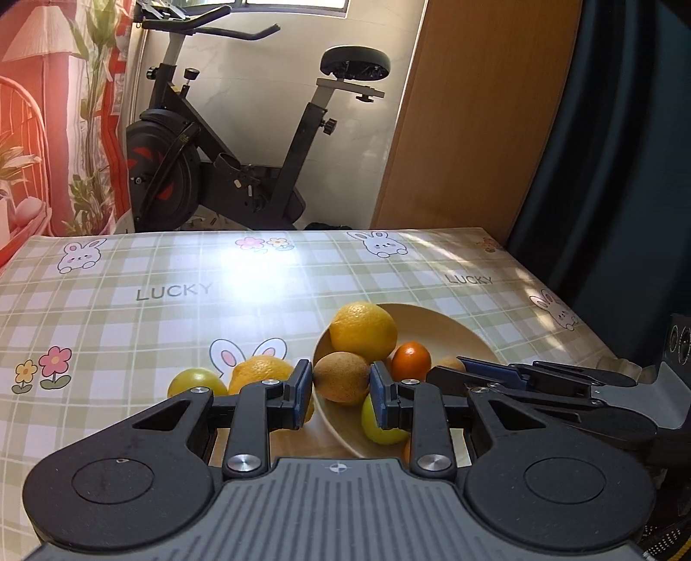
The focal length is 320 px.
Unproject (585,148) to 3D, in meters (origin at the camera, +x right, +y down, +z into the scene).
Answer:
(0.486, -0.280, 0.449)

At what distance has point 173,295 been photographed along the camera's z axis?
32.8 cm

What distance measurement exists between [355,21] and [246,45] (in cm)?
43.3

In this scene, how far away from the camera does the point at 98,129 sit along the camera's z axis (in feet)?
2.229

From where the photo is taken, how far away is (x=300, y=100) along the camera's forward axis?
1107mm

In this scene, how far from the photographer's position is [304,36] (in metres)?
0.923

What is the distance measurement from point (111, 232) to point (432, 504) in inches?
44.99

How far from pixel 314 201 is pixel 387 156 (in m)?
0.822

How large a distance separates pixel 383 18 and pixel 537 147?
0.803 metres

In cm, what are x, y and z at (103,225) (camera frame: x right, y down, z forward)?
(-73.4, -20.7, 80.0)

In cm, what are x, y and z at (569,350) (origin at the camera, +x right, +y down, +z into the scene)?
(33.2, 8.5, 37.1)

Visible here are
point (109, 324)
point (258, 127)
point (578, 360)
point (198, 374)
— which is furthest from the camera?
point (258, 127)

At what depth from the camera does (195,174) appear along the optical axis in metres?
1.023

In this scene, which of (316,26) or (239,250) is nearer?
(239,250)

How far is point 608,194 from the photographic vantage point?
1.375ft

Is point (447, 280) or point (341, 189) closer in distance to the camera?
point (447, 280)

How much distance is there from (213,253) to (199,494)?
1.284ft

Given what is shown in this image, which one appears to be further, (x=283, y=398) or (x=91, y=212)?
(x=91, y=212)

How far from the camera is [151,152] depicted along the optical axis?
0.973m

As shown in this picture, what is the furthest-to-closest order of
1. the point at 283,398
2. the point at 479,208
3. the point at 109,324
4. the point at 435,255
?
the point at 479,208 → the point at 435,255 → the point at 109,324 → the point at 283,398

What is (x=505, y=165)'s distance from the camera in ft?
1.870

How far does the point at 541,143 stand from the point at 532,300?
0.345 metres

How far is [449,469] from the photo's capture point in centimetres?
5.7
